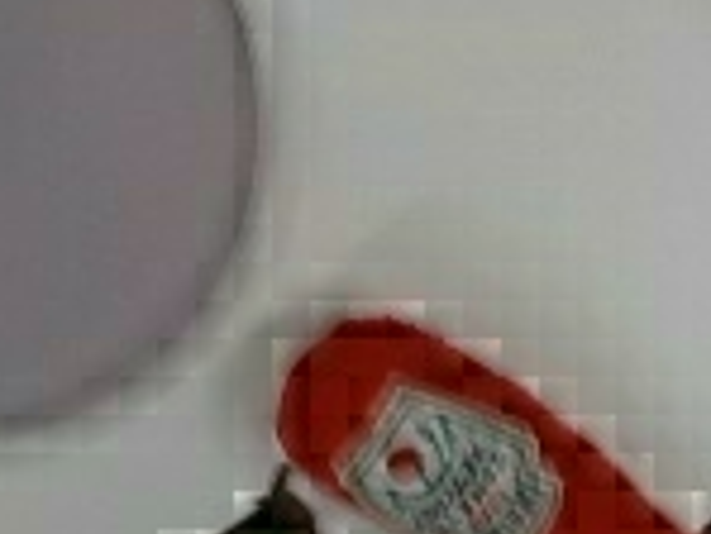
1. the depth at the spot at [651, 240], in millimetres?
591 mm.
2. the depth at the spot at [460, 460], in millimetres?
539 mm.
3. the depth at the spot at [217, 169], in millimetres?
572 mm.
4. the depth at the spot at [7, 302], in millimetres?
563 mm.
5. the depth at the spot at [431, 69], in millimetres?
583 mm.
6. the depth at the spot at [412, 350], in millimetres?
550 mm.
